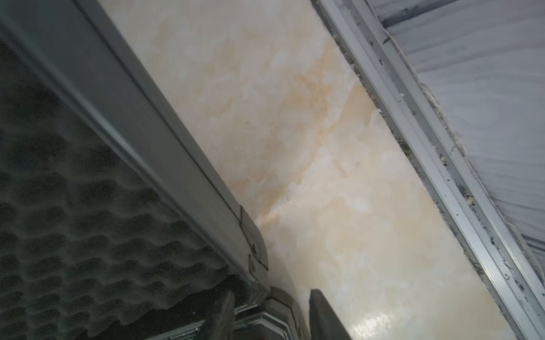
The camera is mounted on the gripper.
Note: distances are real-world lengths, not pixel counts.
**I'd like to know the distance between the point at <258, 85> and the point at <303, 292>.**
roughly 179 mm

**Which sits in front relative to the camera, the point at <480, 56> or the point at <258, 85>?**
the point at <480, 56>

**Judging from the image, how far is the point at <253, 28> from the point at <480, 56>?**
roughly 168 mm

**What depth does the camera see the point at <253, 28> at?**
roughly 190 mm

